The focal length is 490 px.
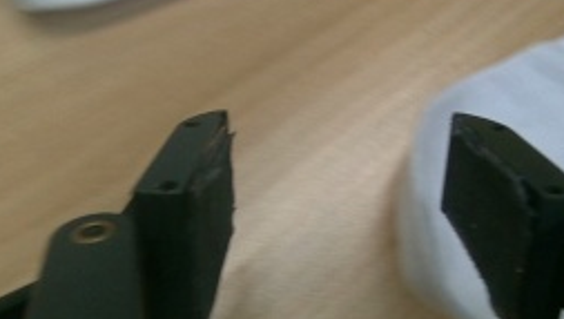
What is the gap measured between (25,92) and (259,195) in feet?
0.291

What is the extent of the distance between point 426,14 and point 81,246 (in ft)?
0.535

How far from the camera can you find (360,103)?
6.71 inches

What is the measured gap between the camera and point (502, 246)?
82mm

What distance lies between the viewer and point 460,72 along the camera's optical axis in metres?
0.178

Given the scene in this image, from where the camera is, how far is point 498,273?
0.084 metres

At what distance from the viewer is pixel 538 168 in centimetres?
8.0

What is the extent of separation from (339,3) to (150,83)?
0.080 metres

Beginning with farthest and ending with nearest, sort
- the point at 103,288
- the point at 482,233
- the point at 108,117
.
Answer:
the point at 108,117 → the point at 482,233 → the point at 103,288

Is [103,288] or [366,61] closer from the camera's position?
[103,288]

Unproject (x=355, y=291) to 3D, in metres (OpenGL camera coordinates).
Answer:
(0.022, -0.038, -0.140)

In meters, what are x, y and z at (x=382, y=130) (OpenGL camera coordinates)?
(0.035, 0.010, -0.165)

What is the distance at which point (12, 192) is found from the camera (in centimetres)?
15.3

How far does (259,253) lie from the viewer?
0.477 ft

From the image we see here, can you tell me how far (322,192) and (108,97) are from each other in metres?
0.081

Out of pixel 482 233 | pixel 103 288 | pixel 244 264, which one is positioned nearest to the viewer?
pixel 103 288

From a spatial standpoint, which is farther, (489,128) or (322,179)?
(322,179)

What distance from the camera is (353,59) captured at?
0.180 m

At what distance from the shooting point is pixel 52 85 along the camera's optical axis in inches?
6.72

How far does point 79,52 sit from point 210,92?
0.051m

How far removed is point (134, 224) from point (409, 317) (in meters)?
0.091

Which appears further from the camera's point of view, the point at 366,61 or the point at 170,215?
the point at 366,61

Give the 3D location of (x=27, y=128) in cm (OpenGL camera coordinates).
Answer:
(-8.3, 1.0, -16.3)
